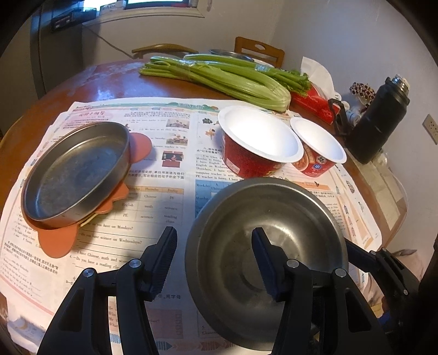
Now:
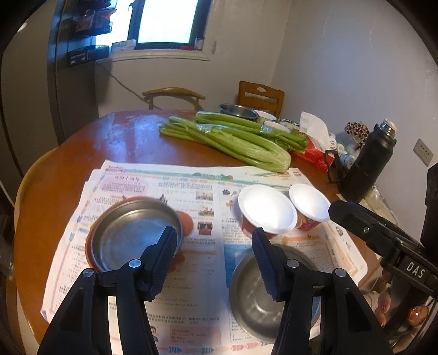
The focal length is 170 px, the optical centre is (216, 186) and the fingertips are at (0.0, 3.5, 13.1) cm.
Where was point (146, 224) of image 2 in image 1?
[94, 153]
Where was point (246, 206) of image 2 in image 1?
[233, 128]
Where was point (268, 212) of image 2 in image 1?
[263, 137]
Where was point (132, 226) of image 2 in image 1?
[78, 158]
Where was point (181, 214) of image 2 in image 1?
[137, 136]
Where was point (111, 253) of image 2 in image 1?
[48, 193]
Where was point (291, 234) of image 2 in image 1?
[294, 177]
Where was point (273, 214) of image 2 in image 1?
[270, 140]
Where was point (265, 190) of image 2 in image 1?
[260, 114]
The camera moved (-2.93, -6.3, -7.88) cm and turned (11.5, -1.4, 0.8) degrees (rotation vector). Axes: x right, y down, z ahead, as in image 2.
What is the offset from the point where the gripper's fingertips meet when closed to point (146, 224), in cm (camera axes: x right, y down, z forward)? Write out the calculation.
Same point in image 1: (94, 153)
Lens distortion: too large to triangulate
Depth ≈ 24.3 cm
Right of the camera ≈ -10.8 cm
Down from the camera ≈ 5.9 cm
From the fingertips = (right, down, depth) - fingertips = (-10.8, 5.9, 24.3) - (0.0, 3.5, 13.1) = (-10.8, 2.4, 11.2) cm
Between the fingers? no
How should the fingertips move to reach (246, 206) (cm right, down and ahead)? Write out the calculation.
Same point in image 1: (233, 128)
Lens distortion: small
Without the rotation = (233, 128) rotated by (-11.5, 1.4, -0.8) degrees = (236, 164)
Shift in y = 164 - 206 = -42 px
Pixels from centre = 164 - 186 = -22 px
Depth = (focal length × move down - pixels from centre × move ahead) / shift = (170 × (-6.3) - (-22) × (-7.88)) / (-42) = (-1071 - 173.36) / (-42) = -1244.36 / (-42) = 29.6 cm
Right of the camera ≈ 5.4 cm
Down from the camera ≈ 3.5 cm
From the fingertips = (right, down, depth) - fingertips = (5.4, 3.5, 29.6) - (0.0, 3.5, 13.1) = (5.4, 0.0, 16.5) cm
Between the fingers? no
